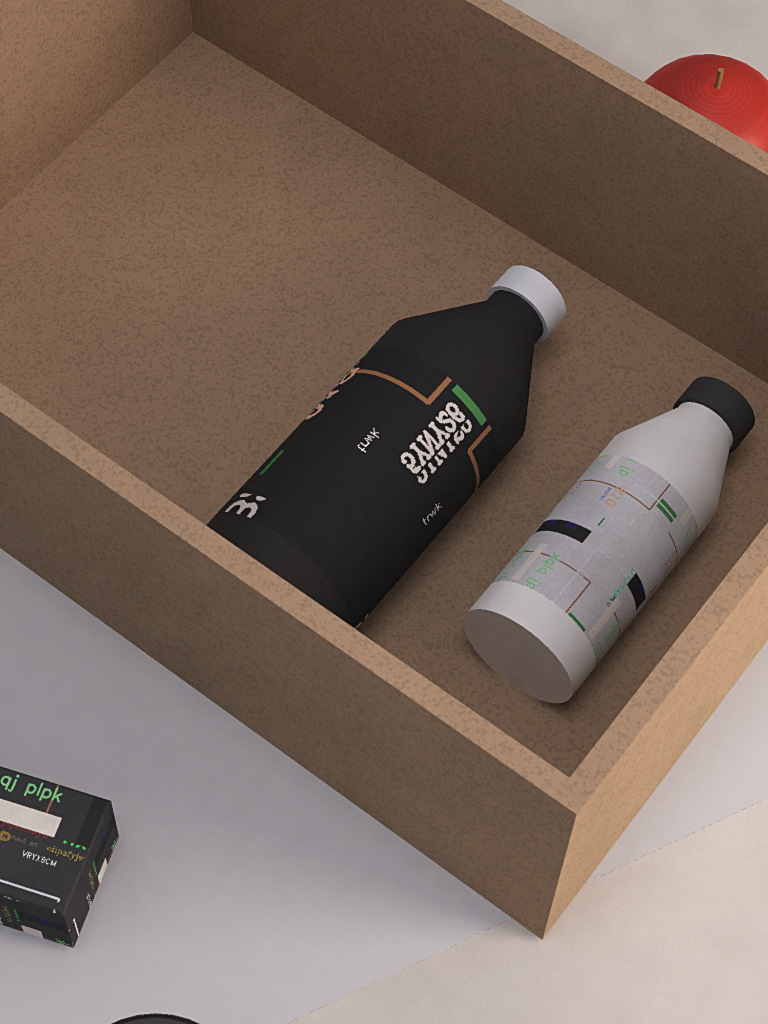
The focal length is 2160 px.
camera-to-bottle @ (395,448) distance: 79.6 cm.
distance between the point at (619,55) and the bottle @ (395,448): 28.4 cm.
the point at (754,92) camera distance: 89.4 cm.
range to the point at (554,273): 91.8 cm.
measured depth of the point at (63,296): 90.6 cm.
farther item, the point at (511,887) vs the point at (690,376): The point at (690,376).
